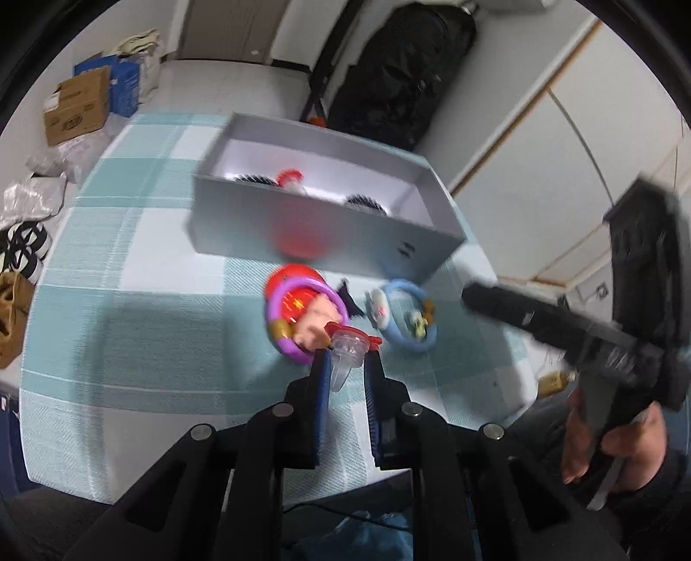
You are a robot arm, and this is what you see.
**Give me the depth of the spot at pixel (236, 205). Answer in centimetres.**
about 13.2 centimetres

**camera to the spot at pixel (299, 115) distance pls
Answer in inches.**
about 47.3 inches

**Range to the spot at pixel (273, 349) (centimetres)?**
about 14.8 centimetres

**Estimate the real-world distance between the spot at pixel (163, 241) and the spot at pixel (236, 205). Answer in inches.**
about 2.7 inches

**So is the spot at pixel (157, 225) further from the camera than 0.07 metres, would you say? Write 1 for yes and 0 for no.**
1

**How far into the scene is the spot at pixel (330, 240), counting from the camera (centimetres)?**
about 16.5 centimetres

